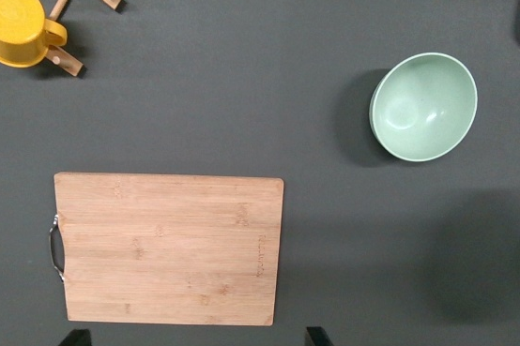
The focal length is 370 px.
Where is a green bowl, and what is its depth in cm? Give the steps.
Position in the image: (423, 108)
Edges: (389, 71), (459, 142)
Span in pixels = √((459 - 389)² + (142 - 71)²) = 100 px
True span ≈ 13.4 cm
Distance from the camera = focal length × true span / span in pixels = 370 × 13.4 / 100 = 49.6 cm
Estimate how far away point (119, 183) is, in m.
0.523
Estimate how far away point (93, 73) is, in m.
0.497
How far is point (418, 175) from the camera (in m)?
0.539
